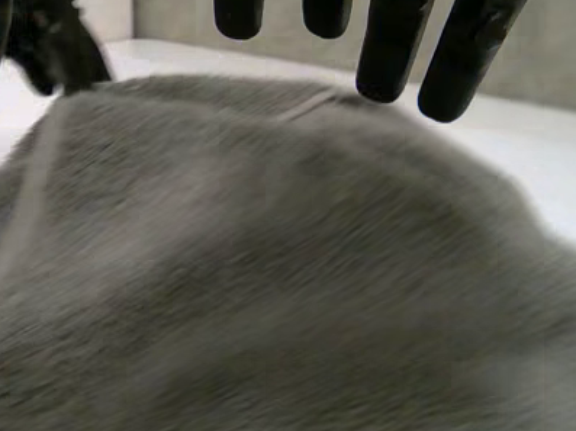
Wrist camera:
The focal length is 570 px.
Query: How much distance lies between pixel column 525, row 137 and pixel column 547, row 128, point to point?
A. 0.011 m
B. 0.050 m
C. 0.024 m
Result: B
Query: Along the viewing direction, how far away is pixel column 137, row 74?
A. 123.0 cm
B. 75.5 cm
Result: B
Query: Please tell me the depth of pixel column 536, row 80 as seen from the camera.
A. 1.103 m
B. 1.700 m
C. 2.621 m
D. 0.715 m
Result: D
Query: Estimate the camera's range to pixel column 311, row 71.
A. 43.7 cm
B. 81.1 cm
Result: B
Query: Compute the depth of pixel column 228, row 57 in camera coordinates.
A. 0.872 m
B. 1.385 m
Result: A
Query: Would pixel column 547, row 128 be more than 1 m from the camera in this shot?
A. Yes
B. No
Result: B
